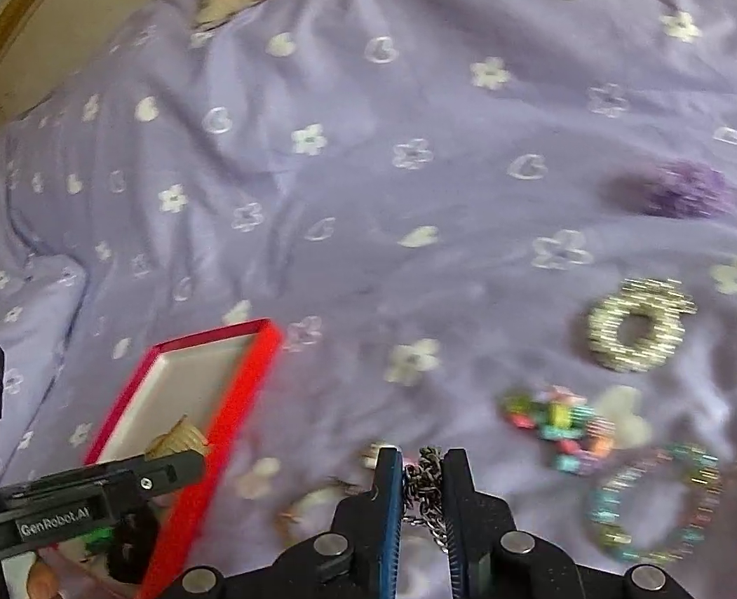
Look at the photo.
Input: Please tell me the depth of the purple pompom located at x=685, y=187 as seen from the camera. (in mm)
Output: 270 millimetres.
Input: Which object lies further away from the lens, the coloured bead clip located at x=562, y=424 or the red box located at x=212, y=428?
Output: The red box.
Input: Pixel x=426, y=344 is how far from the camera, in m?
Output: 0.310 metres.
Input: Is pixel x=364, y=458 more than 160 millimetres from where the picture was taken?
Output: Yes.
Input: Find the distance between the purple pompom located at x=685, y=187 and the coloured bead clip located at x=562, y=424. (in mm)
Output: 229 millimetres.
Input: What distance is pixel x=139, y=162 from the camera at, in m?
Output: 0.598 metres.
